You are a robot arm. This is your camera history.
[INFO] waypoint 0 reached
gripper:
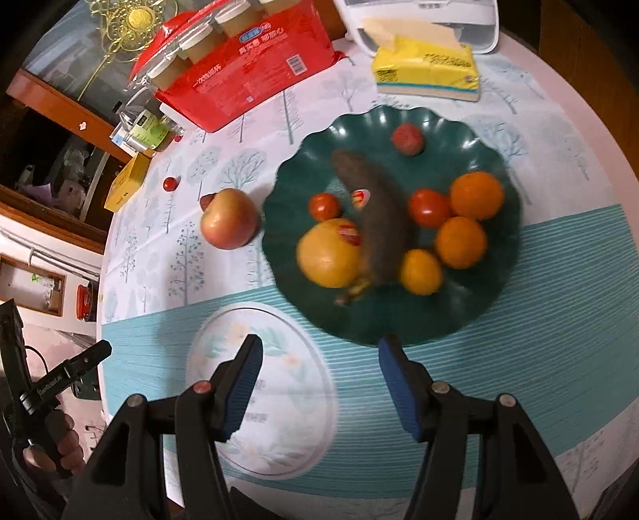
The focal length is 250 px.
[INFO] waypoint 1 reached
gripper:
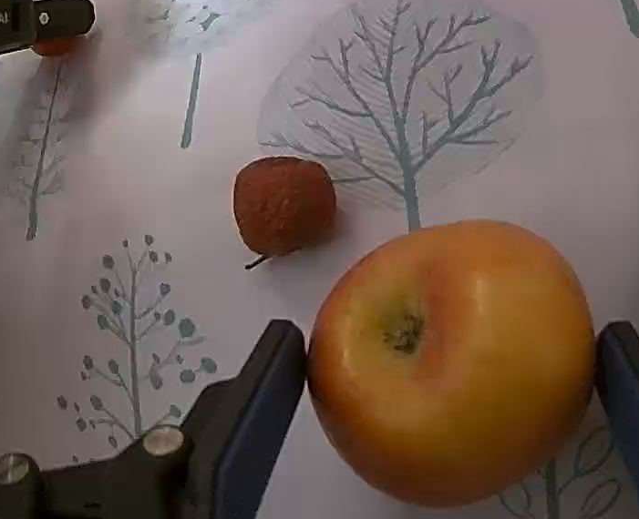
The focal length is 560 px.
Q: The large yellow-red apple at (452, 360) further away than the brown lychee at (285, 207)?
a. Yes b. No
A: b
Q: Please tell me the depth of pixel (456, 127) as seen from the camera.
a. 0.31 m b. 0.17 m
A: b
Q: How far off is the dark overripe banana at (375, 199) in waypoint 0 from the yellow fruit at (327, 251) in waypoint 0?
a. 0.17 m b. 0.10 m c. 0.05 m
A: c
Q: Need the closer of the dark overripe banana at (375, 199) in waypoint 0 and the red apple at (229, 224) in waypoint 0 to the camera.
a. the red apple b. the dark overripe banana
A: b
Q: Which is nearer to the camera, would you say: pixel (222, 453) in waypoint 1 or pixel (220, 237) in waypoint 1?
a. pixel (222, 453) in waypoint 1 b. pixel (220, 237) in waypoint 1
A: a
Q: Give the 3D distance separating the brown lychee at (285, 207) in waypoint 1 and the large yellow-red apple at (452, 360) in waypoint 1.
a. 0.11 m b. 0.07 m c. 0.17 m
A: b
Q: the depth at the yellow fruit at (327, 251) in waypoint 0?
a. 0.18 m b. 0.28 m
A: a
